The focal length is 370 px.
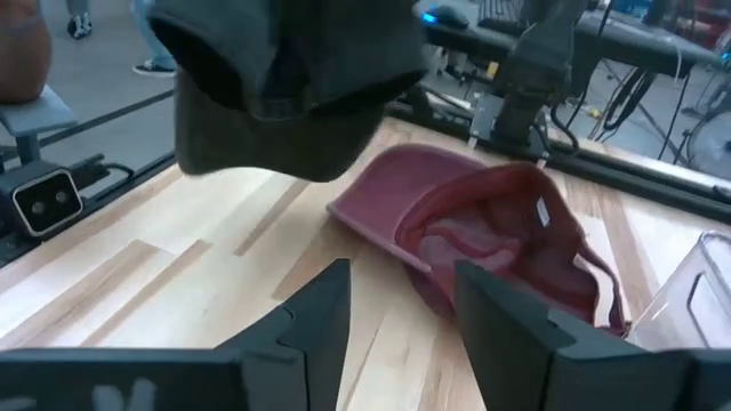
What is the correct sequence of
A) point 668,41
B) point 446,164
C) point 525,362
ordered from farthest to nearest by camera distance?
1. point 668,41
2. point 446,164
3. point 525,362

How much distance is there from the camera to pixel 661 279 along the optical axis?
1.328ft

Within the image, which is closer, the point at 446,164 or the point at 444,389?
the point at 444,389

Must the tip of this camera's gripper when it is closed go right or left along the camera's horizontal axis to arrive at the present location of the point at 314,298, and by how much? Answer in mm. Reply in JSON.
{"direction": "left", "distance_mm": 21}

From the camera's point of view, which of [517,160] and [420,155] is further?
[517,160]

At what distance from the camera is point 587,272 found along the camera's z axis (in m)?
0.336

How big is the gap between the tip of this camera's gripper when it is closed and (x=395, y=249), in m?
0.227

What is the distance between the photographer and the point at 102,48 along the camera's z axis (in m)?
2.673

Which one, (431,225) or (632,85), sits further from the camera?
(632,85)

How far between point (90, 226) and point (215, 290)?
131mm

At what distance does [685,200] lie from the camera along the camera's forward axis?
1.761 feet

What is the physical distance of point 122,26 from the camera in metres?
3.083

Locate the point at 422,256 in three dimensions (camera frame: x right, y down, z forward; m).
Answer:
(0.053, 0.046, 0.351)

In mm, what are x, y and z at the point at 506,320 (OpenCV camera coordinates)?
(28, 22, 72)

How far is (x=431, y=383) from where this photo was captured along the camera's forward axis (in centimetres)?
26.2

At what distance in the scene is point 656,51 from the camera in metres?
0.923

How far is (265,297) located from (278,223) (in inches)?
3.56

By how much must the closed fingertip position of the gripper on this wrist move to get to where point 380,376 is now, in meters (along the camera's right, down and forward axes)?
(0.000, 0.100, 0.150)

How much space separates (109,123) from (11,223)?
2045 mm

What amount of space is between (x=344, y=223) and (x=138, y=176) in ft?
0.715

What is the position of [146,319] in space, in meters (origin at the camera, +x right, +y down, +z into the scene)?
(-0.156, 0.079, 0.260)

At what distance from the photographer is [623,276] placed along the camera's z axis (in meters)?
0.394

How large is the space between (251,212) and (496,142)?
382mm

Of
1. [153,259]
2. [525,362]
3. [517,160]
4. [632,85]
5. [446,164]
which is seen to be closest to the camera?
[525,362]

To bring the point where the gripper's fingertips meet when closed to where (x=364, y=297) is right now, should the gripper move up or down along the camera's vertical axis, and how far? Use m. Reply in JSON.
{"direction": "down", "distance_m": 0.057}

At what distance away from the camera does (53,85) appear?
2.150m

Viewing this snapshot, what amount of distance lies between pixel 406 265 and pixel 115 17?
401.0 cm
